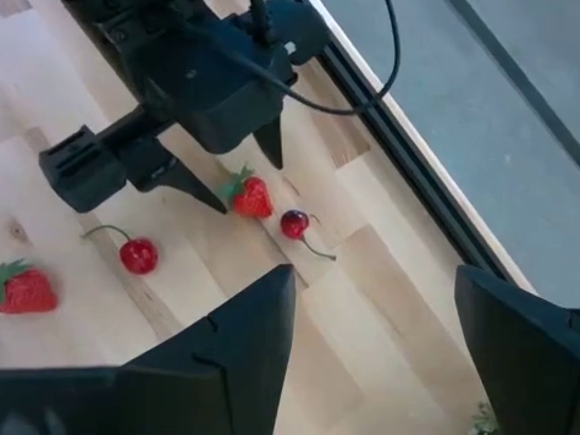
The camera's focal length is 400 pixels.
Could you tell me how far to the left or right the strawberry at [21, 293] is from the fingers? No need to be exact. left 217 millimetres
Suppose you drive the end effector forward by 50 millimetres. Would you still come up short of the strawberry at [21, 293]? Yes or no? yes
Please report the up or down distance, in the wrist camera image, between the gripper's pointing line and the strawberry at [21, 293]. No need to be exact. down 79 millimetres
